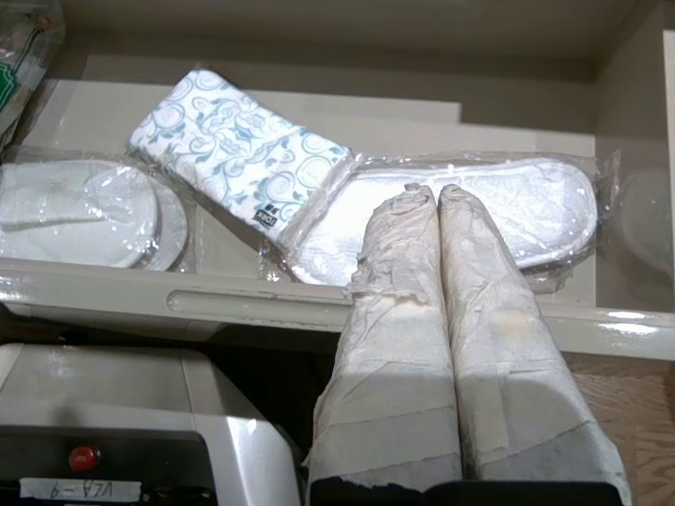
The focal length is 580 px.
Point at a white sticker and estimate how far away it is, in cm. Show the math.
Position in the image: (38, 488)
Edge pixels: (19, 487), (139, 492)
Size in the image = √((139 − 19)² + (492 − 487)²) = 120 px
Physical size ≈ 12.7 cm
Depth = focal length × physical size / size in the image = 580 × 12.7 / 120 = 61.4 cm
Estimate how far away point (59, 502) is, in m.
0.601
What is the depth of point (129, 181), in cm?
50.0
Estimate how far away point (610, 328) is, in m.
0.323
